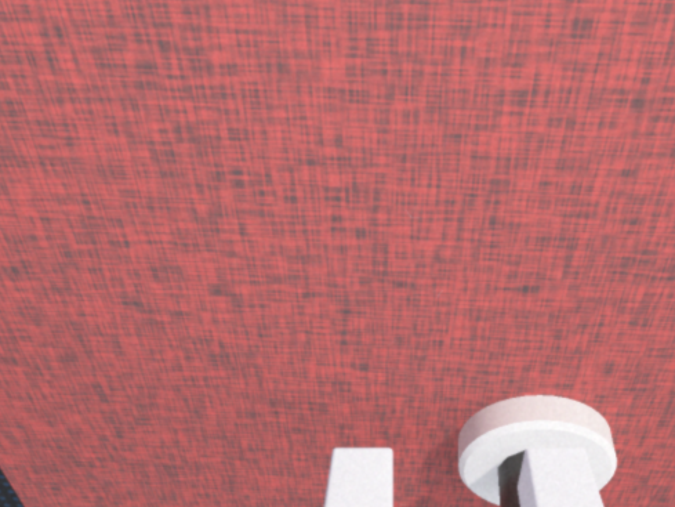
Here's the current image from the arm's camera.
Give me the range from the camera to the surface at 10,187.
roughly 334 mm

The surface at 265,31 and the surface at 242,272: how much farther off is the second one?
roughly 83 mm

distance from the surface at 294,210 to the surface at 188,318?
roughly 95 mm

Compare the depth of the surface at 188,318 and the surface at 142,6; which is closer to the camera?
the surface at 142,6

